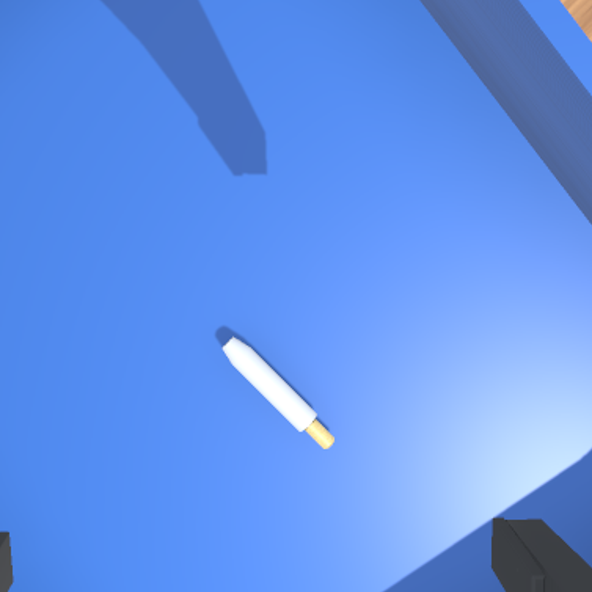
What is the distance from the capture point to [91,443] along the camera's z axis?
11.08 inches

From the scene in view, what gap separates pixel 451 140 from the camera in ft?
0.851

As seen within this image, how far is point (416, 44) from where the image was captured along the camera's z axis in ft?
0.837

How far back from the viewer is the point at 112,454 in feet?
0.924

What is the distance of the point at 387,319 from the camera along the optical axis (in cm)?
27.0

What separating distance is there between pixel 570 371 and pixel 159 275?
0.146 metres

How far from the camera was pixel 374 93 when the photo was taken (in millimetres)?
258

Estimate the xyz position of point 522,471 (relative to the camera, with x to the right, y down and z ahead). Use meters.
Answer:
(0.079, 0.061, 0.276)

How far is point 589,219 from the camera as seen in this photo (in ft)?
0.849

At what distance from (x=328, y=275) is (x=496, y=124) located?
0.245 feet

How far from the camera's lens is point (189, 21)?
0.257 m

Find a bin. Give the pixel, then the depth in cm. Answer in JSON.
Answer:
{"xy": [186, 187], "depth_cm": 26.5}

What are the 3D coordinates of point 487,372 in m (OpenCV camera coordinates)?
(0.066, 0.026, 0.271)

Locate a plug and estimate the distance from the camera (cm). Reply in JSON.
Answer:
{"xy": [277, 391], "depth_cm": 26.6}
